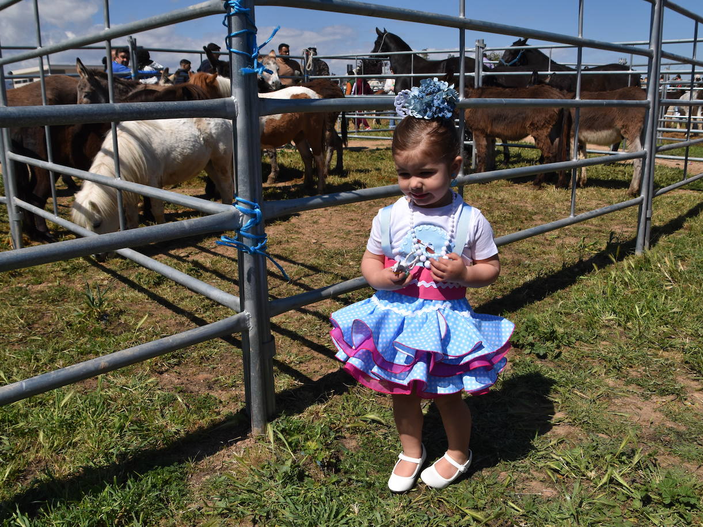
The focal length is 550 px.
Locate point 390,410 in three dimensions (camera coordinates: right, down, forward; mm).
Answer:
(154, 586, 2207)

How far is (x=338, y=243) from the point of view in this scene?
191 inches

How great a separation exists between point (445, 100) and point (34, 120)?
110cm

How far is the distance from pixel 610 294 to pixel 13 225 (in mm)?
4287

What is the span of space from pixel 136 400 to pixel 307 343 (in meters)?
0.90

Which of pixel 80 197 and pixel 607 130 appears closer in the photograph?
pixel 80 197

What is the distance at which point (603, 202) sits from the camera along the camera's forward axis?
647 centimetres

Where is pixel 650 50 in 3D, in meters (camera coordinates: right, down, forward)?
(2.06, -1.47, 3.80)

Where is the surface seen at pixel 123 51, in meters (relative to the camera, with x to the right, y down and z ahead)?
(-3.82, -3.56, 9.36)

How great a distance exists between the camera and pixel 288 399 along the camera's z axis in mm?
2302

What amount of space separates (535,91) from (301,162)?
451 centimetres

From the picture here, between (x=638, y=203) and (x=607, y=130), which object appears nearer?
(x=638, y=203)

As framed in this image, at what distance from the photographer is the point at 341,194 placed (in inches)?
81.4

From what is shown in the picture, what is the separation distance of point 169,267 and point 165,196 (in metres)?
0.34

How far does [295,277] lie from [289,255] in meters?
0.56

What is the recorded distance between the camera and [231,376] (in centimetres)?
255

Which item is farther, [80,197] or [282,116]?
[282,116]

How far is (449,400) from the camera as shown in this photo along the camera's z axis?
172 cm

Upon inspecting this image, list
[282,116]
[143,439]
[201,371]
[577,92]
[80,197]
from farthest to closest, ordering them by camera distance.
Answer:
[282,116]
[80,197]
[577,92]
[201,371]
[143,439]

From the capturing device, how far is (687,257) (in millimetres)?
3969

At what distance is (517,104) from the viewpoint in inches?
106

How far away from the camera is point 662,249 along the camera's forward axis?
4149 mm

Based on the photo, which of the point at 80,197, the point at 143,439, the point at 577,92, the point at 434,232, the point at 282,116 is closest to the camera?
the point at 434,232
